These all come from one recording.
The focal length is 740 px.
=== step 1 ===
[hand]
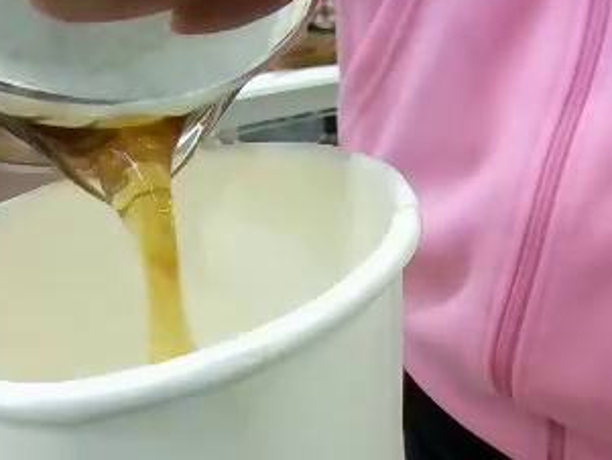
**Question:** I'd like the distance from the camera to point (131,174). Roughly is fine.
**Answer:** Maybe 117 millimetres.

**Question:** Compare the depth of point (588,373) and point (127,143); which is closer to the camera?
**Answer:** Point (127,143) is nearer.

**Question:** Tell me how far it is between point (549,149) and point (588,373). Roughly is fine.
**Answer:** Just about 78 millimetres.

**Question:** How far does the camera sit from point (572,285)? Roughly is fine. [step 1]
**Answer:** Maybe 247 millimetres.

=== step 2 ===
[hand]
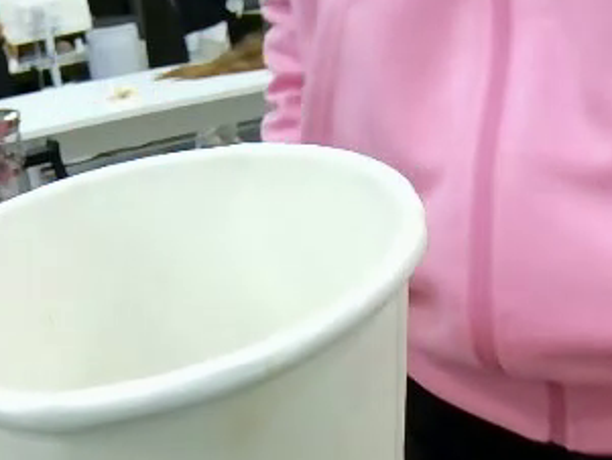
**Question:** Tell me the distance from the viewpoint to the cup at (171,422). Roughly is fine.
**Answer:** It's about 71 millimetres away.

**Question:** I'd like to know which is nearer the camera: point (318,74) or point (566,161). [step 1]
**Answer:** Point (566,161), I think.

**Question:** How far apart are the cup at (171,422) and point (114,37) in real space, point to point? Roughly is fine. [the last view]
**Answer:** Approximately 4819 millimetres.

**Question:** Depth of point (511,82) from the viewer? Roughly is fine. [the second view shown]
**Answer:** Point (511,82) sits about 257 millimetres away.

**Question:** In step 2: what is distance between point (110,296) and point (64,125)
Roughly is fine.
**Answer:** Roughly 1394 millimetres.

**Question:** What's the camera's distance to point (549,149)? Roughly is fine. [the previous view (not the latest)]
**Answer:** About 251 millimetres from the camera.

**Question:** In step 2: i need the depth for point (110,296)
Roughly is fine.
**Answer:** It's about 133 millimetres away.

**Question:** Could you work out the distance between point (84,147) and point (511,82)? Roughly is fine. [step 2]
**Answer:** Close to 1298 millimetres.

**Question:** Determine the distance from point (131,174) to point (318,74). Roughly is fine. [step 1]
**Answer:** My estimate is 1764 millimetres.

